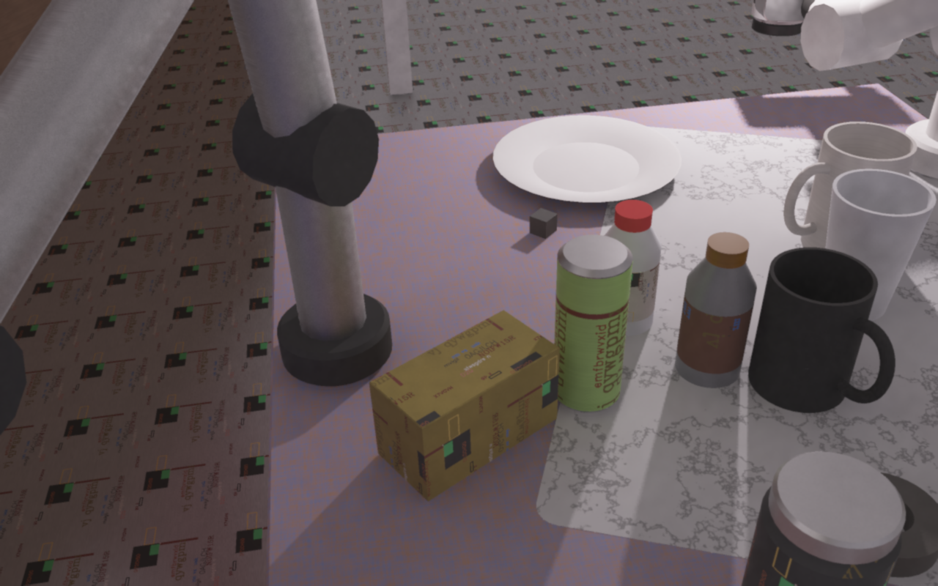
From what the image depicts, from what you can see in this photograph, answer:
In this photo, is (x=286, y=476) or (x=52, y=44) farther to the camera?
(x=286, y=476)

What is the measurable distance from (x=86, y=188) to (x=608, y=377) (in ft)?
8.882

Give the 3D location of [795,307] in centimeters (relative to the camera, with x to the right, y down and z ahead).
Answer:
(23.3, 1.0, 63.0)

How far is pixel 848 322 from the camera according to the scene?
24.67 inches

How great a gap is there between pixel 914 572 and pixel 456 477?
300mm

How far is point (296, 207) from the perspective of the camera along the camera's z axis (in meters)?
0.639

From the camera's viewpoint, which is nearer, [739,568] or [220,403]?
[739,568]

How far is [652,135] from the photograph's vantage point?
1030mm

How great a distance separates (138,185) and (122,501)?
4.658ft

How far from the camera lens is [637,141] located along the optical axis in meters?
1.031

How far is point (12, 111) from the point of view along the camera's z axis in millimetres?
395

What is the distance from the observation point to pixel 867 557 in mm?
402

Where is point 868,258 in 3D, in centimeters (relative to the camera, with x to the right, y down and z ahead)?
(32.5, -2.8, 72.1)

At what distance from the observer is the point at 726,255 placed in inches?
25.28

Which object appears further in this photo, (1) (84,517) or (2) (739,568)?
(1) (84,517)

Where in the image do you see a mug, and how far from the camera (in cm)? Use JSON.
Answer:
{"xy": [816, 333], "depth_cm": 63.3}

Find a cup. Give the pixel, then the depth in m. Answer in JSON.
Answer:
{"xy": [878, 230], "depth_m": 0.701}

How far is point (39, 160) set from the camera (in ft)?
1.297

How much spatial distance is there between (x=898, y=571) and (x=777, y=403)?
16.0 cm
